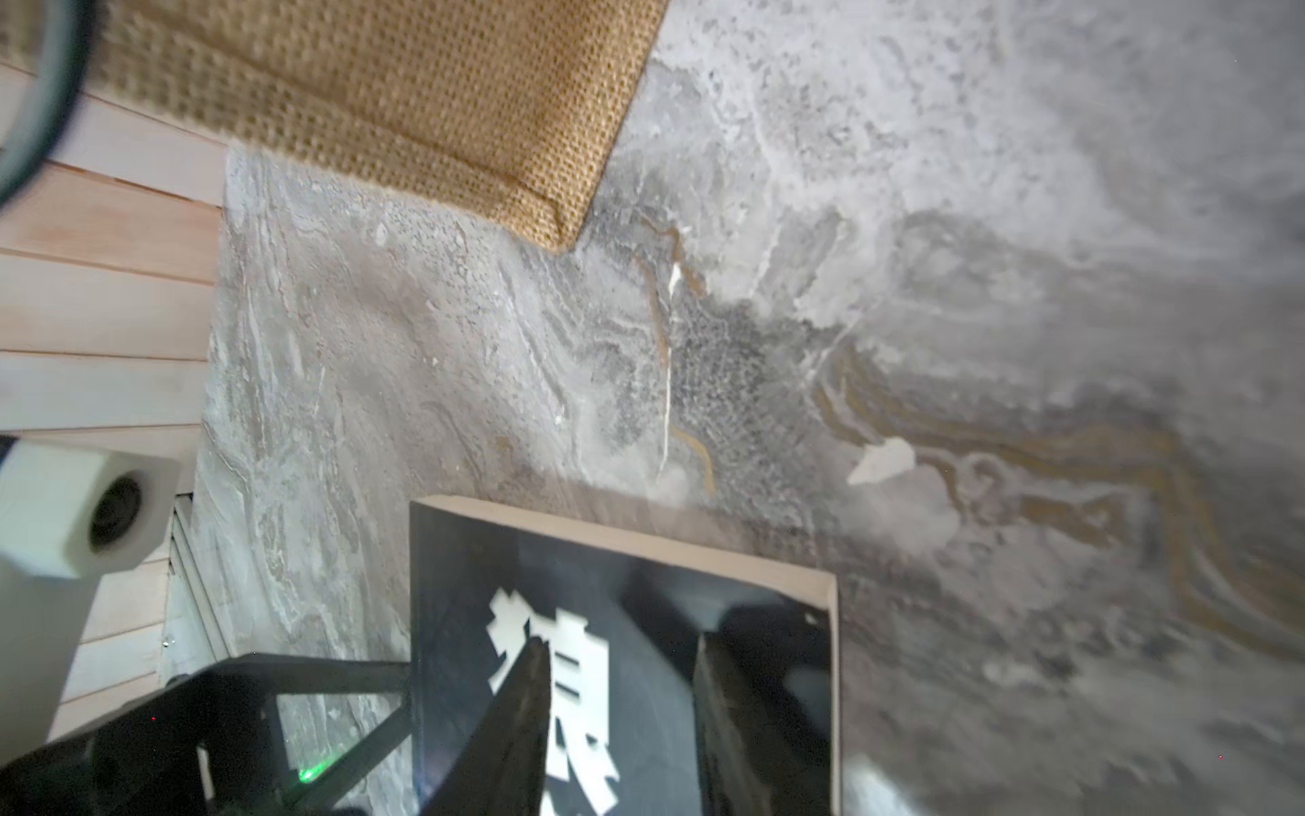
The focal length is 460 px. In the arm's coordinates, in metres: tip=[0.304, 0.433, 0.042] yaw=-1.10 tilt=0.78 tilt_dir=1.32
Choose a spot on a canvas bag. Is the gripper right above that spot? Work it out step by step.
Canvas bag: pixel (423, 106)
Going straight down, the gripper lands at: (657, 644)
Offset right in the image ≈ -0.039 m
Offset up in the image ≈ 0.112 m
Image right, in the arm's axes = (cos(yaw), sin(yaw)) = (cos(-1.10), sin(-1.10)) = (0.454, -0.891)
Image up, in the arm's axes = (-sin(yaw), cos(yaw)) = (0.891, 0.454)
Move = offset right × image right + offset up × image up = -0.039 × (0.454, -0.891) + 0.112 × (0.891, 0.454) = (0.082, 0.086) m
Goal = tip + move = (0.304, 0.433) + (0.082, 0.086) = (0.386, 0.519) m
Distance to move = √(0.082² + 0.086²) = 0.119 m
Lined up (within 0.02 m)? 0.119 ≥ 0.02, so no
